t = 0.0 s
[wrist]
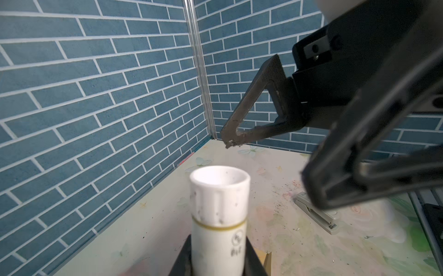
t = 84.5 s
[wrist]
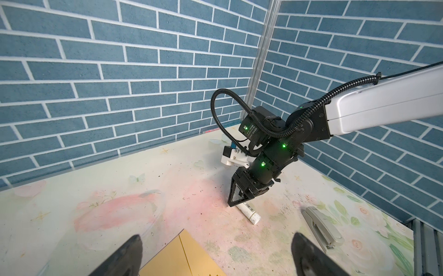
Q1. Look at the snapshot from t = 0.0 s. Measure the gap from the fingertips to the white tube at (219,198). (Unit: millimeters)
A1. 52 millimetres

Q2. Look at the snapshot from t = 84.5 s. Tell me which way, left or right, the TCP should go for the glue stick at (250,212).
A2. right

